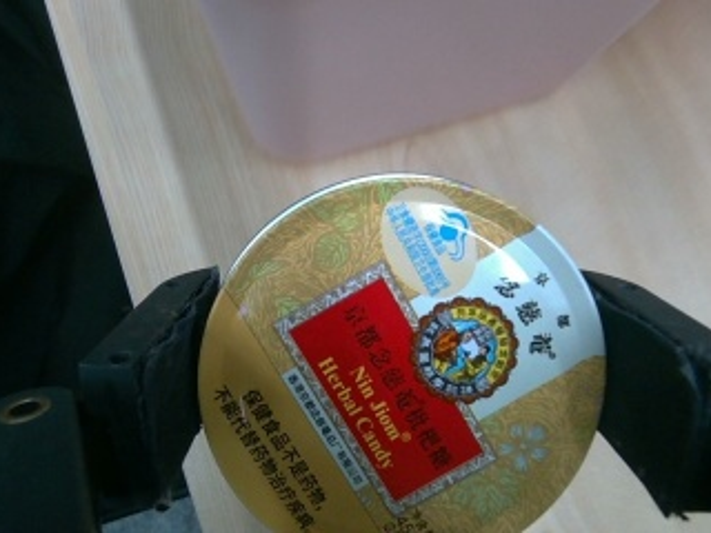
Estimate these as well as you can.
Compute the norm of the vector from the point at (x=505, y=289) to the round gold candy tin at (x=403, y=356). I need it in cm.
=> Somewhere around 1.9 centimeters.
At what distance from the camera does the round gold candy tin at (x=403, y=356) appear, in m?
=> Around 0.077 meters.
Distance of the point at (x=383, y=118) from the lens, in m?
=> 0.188 meters, roughly.
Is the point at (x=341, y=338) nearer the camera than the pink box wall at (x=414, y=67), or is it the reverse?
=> That's the point at (x=341, y=338).
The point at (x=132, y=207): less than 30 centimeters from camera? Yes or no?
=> yes
